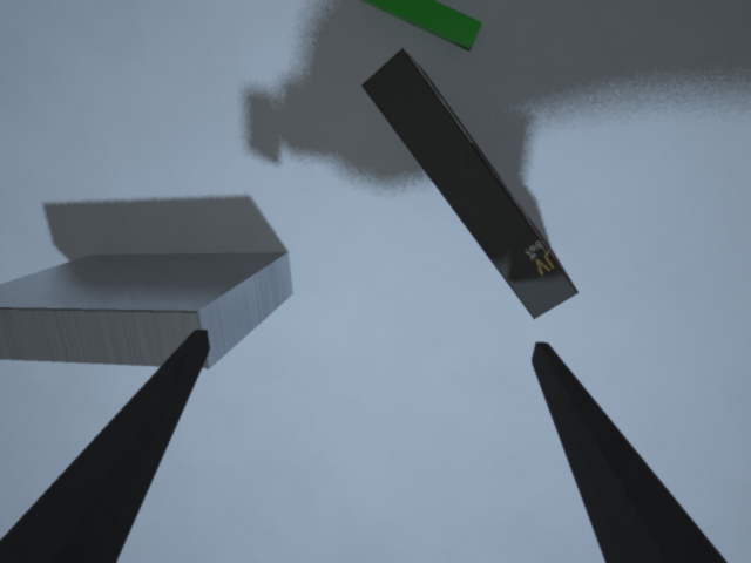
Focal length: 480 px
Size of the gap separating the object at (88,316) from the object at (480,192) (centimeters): 10.7
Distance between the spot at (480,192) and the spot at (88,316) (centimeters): 17.9
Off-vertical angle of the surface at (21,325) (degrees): 90
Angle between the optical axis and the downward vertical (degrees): 21
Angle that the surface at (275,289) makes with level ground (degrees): 90
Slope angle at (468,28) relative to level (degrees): 1
